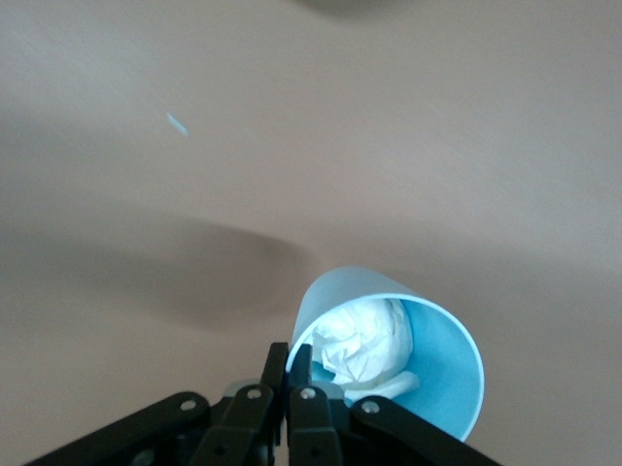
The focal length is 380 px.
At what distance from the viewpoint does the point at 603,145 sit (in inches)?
11.19

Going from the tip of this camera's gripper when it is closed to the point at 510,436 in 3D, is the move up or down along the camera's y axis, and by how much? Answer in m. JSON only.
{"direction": "down", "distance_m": 0.113}

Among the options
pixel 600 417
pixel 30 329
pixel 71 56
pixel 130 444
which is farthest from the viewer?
pixel 600 417

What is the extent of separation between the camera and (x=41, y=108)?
23.4cm

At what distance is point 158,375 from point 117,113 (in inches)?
7.34

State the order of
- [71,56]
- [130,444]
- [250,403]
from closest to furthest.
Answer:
[130,444] → [250,403] → [71,56]

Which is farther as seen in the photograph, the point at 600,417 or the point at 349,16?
the point at 600,417

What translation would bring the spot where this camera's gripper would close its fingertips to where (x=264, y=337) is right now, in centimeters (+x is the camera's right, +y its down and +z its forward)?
(-2.7, 1.3, 11.8)

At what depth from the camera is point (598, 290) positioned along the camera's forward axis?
0.31 meters

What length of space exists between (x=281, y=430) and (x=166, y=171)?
18.5 centimetres

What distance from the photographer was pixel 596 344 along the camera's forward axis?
319mm

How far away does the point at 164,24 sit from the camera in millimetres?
234

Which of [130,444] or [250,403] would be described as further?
[250,403]

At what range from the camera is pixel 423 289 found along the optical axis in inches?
11.46

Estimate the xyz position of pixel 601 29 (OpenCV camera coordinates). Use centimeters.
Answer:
(20.4, -14.8, 26.7)

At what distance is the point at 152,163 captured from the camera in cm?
24.9

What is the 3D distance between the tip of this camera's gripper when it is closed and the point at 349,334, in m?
0.04

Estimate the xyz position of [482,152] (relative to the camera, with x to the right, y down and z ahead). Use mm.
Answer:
(124, -62, 276)

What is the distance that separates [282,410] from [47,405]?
24.1 centimetres

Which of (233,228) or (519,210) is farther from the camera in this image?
(519,210)

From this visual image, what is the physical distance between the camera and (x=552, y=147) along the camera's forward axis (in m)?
0.28

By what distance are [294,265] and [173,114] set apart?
0.430 ft

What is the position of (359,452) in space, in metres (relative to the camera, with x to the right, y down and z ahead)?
(0.013, 0.062, 0.108)

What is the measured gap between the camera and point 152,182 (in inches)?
9.88

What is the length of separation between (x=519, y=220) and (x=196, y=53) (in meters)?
0.26

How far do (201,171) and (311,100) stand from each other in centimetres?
8.8

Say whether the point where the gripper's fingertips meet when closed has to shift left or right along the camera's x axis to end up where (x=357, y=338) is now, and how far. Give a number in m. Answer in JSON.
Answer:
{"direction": "right", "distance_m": 0.033}
